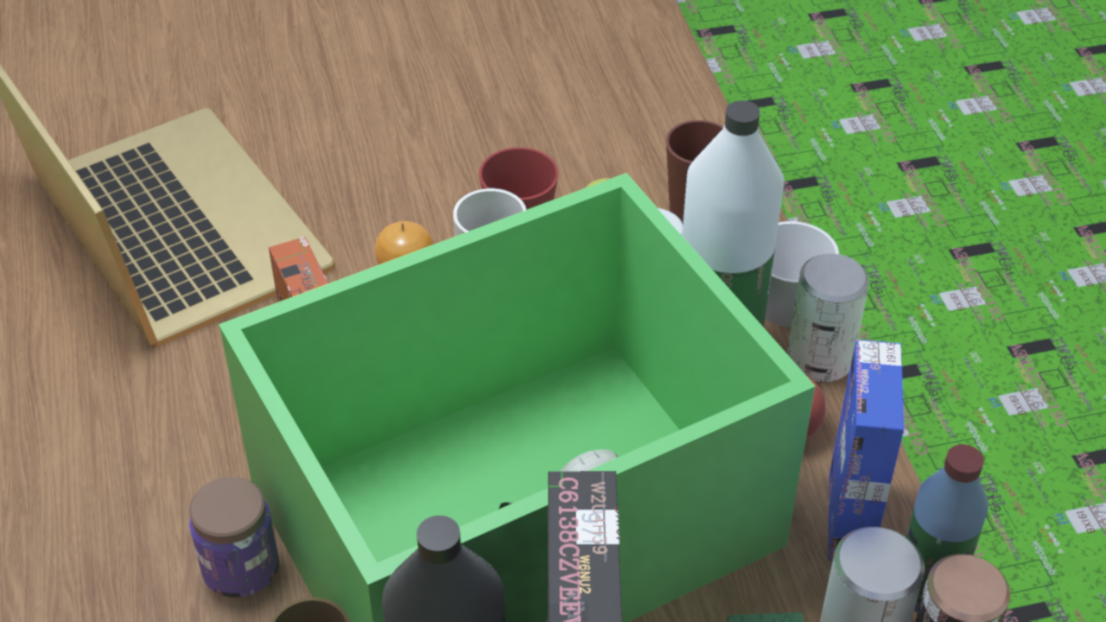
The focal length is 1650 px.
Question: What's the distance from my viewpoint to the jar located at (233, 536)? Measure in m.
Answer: 1.40 m.

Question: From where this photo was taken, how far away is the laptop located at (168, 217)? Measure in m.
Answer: 1.79 m.

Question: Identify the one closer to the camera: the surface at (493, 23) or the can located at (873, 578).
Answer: The can located at (873, 578).

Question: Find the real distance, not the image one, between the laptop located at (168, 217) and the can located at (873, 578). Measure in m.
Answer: 0.87 m.

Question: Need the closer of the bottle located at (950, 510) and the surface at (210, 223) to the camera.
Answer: The bottle located at (950, 510).

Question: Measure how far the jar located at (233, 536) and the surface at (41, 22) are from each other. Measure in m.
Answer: 0.93 m.

